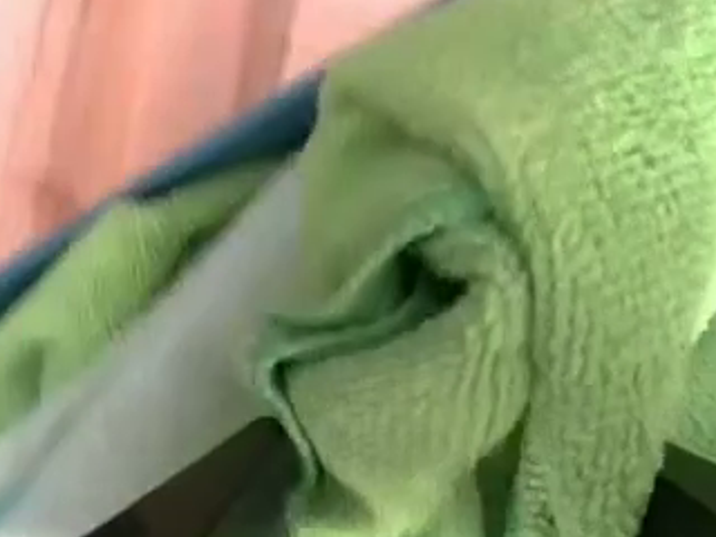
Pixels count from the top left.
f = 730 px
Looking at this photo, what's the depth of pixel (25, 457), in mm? 127
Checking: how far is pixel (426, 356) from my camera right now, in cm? 8.4
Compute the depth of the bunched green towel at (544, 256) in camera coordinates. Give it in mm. 81
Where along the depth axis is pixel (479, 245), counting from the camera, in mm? 83
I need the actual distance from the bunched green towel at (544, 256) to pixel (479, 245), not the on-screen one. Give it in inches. 0.3
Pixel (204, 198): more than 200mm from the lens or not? No
